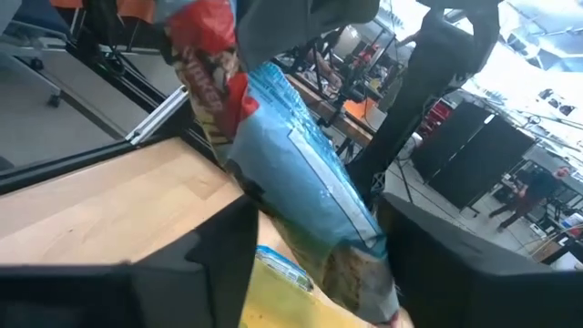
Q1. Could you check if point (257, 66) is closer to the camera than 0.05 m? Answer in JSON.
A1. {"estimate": false}

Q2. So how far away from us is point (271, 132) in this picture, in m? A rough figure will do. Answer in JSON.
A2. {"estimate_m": 0.08}

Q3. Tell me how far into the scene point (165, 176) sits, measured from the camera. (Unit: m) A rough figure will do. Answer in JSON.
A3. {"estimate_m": 0.47}

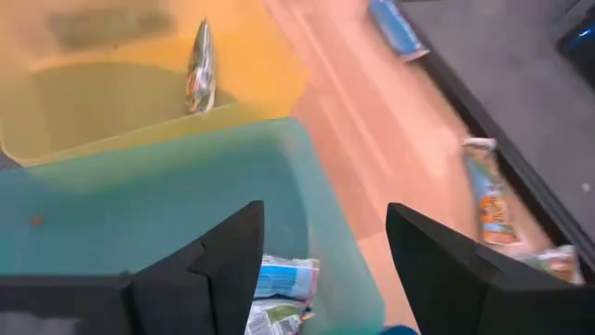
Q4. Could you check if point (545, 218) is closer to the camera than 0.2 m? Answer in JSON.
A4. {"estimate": false}

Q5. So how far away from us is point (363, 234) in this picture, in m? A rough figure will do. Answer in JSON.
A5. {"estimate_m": 0.31}

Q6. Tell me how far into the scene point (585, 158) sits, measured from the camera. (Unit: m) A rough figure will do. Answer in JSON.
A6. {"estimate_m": 1.74}

